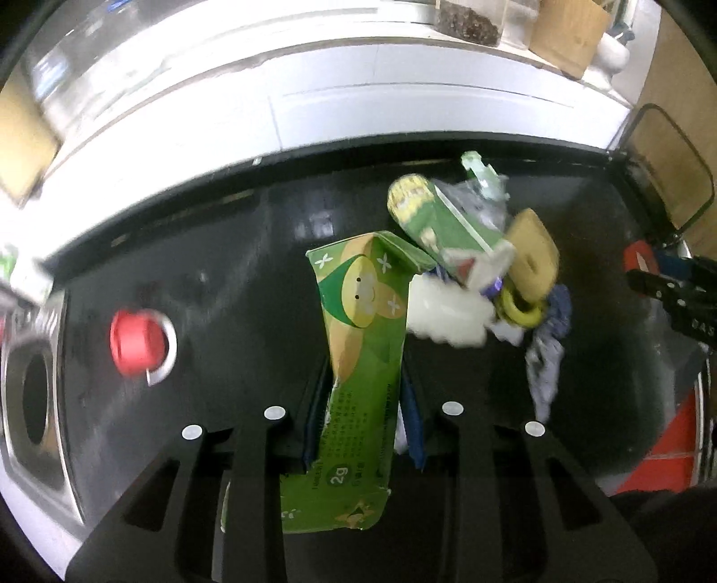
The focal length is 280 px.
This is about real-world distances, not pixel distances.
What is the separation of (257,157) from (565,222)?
1.395 feet

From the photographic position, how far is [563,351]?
0.236m

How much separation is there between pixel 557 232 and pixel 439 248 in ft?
0.764

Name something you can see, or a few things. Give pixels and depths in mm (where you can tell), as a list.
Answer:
- black counter (224, 278): 272 mm
- flattened green carton (359, 314): 92 mm
- steel sink (32, 395)
- yellow ring (517, 314)
- red round cap (135, 343): 191 mm
- white ledge (314, 103): 245 mm

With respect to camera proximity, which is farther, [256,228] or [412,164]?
[412,164]

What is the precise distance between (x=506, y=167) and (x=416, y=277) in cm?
27.3

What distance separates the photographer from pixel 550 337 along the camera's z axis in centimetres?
21.6

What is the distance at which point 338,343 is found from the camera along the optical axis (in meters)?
0.089

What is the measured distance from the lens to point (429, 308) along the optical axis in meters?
0.222

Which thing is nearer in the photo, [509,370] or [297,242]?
[509,370]

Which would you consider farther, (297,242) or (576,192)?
(576,192)

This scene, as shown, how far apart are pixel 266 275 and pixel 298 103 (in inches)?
7.46

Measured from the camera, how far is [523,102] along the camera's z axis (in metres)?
0.262

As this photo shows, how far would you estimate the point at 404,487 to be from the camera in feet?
0.633

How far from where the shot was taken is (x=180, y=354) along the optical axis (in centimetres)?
23.8

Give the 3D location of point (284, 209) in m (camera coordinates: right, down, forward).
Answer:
(-0.088, -0.096, 0.306)

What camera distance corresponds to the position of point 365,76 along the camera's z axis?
0.734ft

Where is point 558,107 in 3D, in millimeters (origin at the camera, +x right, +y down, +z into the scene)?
(302, -278, 263)
